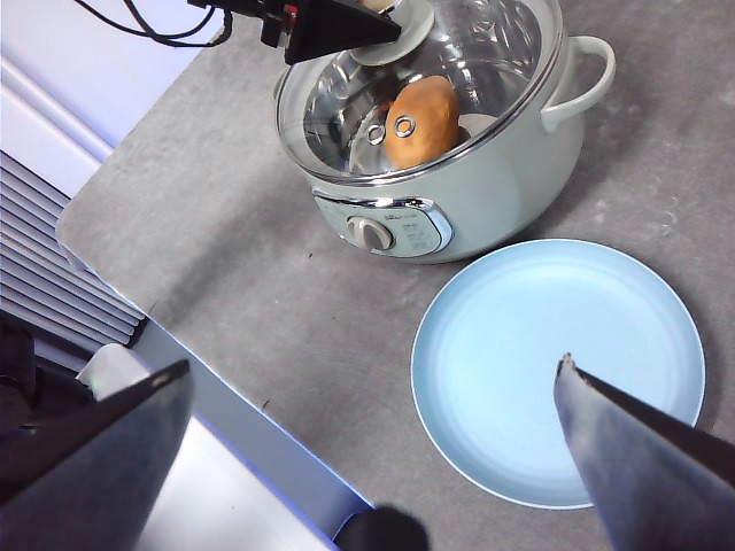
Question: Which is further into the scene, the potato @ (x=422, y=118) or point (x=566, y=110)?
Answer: potato @ (x=422, y=118)

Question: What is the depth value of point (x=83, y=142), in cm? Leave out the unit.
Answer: 137.8

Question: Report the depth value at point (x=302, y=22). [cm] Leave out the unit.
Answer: 38.5

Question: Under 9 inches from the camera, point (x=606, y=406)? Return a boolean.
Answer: true

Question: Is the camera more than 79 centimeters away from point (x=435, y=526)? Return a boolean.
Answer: false

